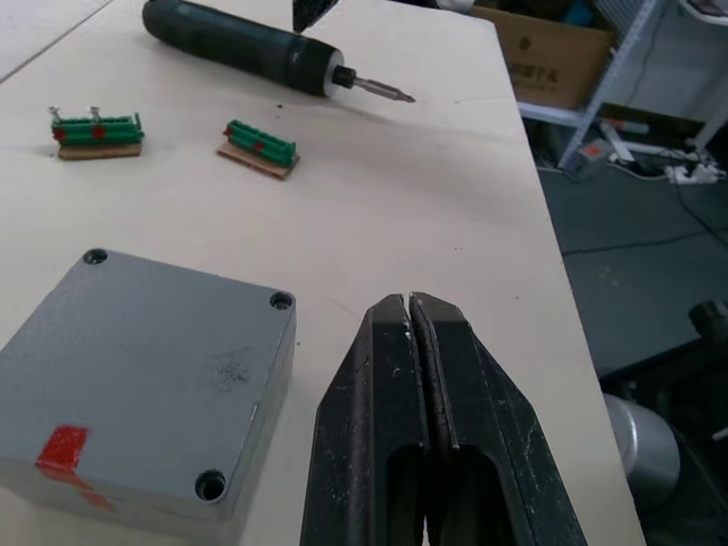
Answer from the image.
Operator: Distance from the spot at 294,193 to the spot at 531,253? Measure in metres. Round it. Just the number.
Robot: 0.15
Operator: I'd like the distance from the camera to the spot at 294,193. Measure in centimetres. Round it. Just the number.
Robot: 28
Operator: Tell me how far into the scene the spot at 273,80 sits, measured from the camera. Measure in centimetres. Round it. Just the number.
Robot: 35
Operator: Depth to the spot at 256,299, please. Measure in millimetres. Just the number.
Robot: 153
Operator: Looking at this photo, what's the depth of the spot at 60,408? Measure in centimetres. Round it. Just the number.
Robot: 12
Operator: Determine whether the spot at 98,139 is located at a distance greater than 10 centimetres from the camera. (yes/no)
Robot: yes
